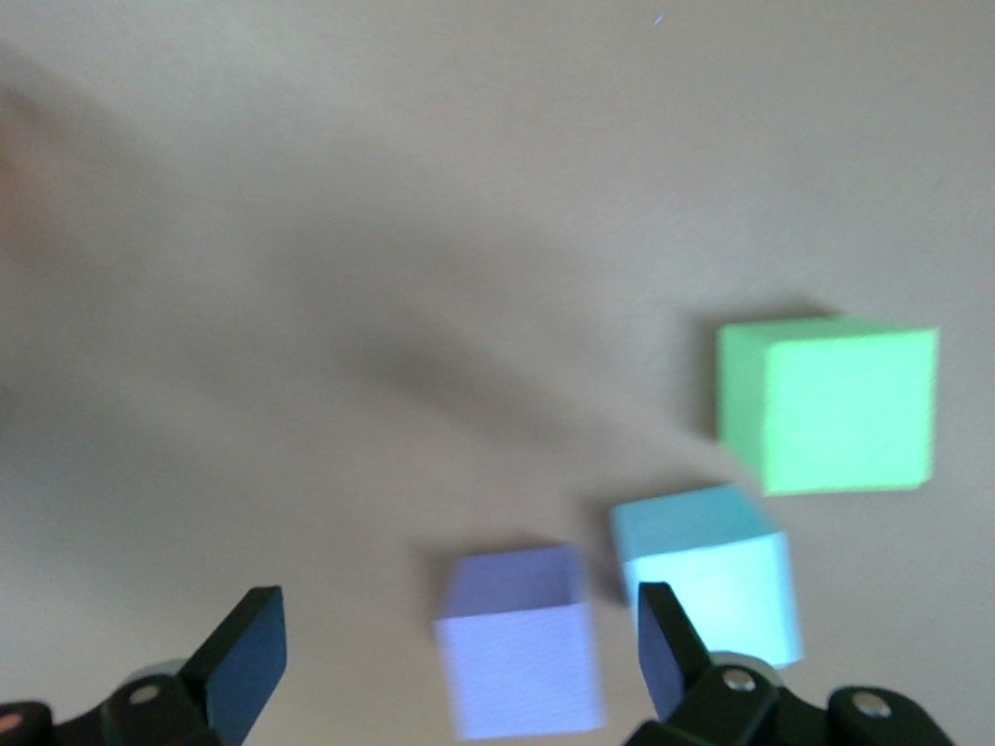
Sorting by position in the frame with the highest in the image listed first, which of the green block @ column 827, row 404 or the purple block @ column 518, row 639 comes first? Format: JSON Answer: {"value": "the green block"}
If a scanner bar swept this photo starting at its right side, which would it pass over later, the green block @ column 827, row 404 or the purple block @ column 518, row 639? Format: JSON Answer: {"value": "the purple block"}
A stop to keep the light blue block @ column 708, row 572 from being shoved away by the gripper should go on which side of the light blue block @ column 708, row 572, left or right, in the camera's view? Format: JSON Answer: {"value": "right"}
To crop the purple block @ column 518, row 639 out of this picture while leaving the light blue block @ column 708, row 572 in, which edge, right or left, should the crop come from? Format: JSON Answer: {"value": "left"}
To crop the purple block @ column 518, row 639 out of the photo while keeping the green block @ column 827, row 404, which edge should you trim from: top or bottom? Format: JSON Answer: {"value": "bottom"}
